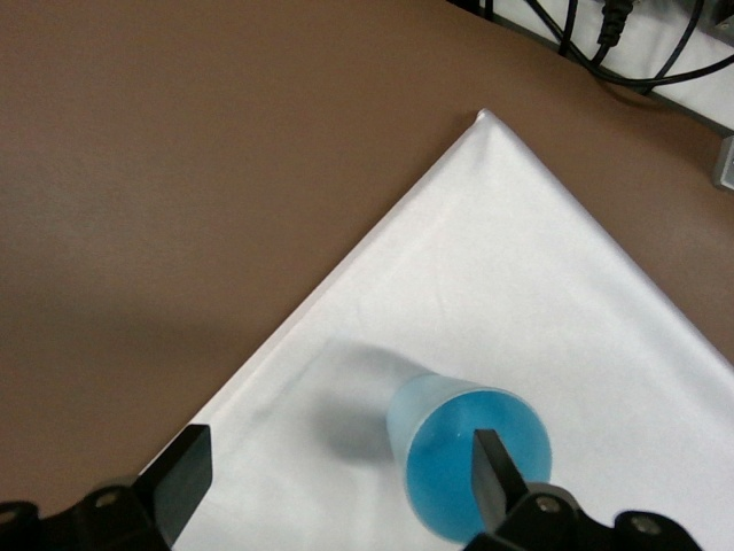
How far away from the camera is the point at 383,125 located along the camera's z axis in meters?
0.30

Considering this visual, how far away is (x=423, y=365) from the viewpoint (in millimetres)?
298

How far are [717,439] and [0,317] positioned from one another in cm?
49.7

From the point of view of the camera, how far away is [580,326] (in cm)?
31.8

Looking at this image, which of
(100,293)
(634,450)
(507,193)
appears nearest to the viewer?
(100,293)

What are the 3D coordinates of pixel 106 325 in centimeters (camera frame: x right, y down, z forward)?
(-16.0, 2.7, 26.6)

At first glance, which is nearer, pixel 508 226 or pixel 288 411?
pixel 288 411

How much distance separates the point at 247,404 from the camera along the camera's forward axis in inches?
10.96

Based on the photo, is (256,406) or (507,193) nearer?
(256,406)

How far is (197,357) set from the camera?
27.5 cm

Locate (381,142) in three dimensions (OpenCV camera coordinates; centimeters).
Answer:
(0.7, -9.1, 29.6)

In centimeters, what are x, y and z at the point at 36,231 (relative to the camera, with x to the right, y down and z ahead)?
(-19.8, -2.9, 26.0)

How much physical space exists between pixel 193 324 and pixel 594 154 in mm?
301

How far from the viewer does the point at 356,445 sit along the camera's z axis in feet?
0.95

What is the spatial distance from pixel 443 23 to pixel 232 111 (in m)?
0.15

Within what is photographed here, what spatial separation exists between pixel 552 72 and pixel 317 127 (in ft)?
0.57

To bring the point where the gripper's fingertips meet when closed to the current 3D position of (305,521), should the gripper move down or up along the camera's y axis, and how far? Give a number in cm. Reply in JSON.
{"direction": "down", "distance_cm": 9.3}

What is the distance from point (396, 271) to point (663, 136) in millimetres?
229

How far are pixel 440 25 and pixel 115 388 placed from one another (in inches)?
12.43

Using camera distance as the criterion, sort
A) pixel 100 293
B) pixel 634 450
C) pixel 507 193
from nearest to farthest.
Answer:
pixel 100 293 < pixel 507 193 < pixel 634 450

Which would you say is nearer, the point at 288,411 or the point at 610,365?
the point at 288,411

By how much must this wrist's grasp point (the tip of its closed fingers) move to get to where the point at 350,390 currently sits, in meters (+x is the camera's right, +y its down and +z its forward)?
(-0.003, 0.010, 0.125)

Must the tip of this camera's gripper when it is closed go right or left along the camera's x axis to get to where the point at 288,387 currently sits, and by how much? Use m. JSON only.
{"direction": "left", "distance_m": 0.042}

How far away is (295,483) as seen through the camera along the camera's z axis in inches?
11.14

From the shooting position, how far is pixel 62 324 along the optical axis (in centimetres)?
26.2

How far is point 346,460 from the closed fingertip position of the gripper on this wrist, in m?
0.14

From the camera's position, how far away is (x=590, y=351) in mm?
319
